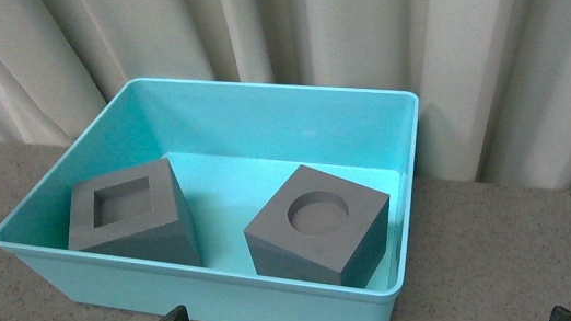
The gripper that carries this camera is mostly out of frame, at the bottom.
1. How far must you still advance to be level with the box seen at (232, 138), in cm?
42.0cm
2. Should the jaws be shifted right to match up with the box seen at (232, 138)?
No
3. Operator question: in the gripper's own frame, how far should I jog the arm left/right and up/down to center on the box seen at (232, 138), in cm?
Left 11.8cm; down 10.6cm
